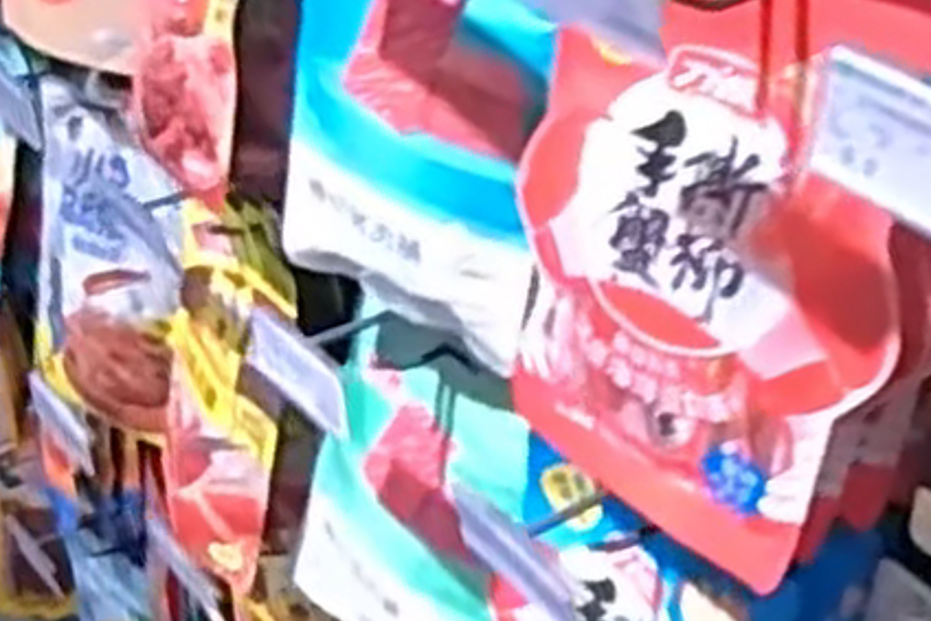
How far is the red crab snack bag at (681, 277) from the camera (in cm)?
65.2
